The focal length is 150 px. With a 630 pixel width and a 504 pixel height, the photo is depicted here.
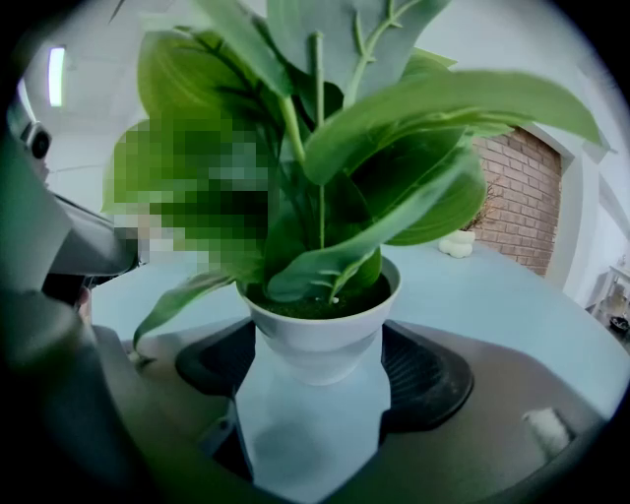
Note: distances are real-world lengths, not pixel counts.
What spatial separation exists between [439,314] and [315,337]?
0.20 m

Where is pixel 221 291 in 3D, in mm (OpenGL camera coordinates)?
(-169, -75, -231)

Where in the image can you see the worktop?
(512, 294)

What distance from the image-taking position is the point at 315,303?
0.254ft

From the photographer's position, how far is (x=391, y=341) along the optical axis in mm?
67

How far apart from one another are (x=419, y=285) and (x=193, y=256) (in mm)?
587

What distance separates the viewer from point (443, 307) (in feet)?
0.55

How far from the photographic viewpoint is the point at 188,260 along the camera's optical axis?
1.168 feet

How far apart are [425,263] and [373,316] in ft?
1.13

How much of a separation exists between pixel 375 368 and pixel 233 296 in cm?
22.2

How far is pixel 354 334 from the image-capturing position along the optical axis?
0.187 feet

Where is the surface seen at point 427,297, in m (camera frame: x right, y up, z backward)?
(0.169, -0.075, -0.193)

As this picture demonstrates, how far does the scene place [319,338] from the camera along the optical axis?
0.177 ft

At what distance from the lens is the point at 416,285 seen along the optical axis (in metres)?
0.23

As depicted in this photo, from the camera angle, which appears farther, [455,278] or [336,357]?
[455,278]

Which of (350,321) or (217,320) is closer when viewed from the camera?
(350,321)

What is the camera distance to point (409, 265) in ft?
1.00

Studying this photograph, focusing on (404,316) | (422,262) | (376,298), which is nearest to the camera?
(376,298)

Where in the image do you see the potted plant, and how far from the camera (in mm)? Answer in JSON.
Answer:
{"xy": [317, 324], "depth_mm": 50}
